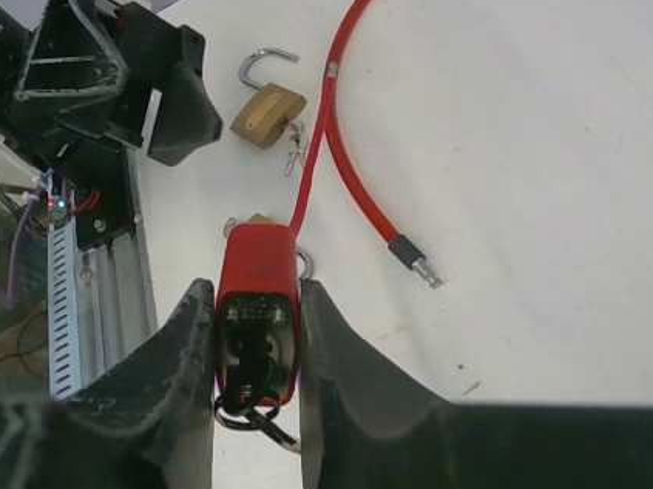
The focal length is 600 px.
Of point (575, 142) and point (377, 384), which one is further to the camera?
point (575, 142)

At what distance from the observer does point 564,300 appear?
43.0cm

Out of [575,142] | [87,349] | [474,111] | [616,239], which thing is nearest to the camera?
[616,239]

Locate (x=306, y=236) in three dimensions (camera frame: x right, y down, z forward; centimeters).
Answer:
(-1.9, -0.7, 52.8)

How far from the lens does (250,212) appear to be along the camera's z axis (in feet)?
1.85

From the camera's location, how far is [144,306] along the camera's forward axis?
563mm

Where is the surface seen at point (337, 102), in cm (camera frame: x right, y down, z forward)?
(1.0, -13.9, 58.7)

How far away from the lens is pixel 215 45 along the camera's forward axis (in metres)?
0.70

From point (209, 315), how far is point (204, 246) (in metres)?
0.46

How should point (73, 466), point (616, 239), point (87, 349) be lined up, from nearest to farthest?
1. point (73, 466)
2. point (616, 239)
3. point (87, 349)

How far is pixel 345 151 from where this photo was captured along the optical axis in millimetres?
548

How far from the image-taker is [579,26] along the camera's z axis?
0.53 metres

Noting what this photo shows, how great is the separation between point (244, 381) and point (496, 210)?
0.39m

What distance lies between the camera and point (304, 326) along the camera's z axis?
112mm

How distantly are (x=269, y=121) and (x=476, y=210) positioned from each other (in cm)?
22.1

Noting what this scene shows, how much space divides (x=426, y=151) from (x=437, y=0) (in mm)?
182

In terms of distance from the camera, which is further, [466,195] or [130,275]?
[130,275]

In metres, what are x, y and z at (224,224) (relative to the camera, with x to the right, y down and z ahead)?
(-0.098, -0.019, 0.568)

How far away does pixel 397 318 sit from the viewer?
1.529 ft

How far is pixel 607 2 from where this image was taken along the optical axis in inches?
20.81

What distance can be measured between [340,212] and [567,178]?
7.09 inches

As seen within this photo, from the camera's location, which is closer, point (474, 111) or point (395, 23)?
point (474, 111)

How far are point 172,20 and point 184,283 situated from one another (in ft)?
1.28
